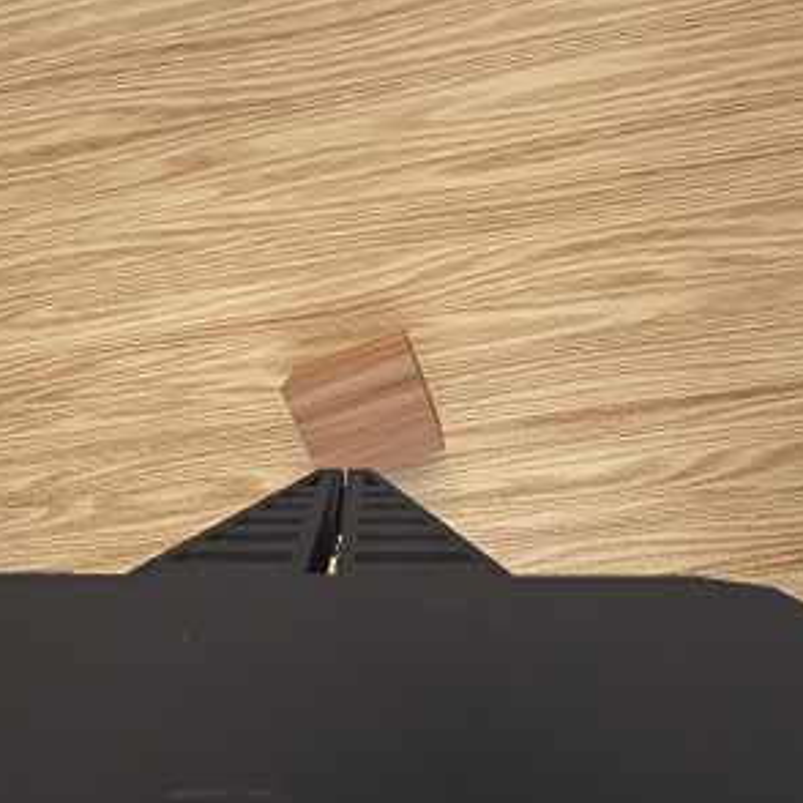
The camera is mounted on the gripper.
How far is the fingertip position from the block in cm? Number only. 7.8
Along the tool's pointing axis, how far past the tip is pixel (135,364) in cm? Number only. 11.4
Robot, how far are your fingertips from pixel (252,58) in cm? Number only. 17.7
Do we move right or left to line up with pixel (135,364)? left
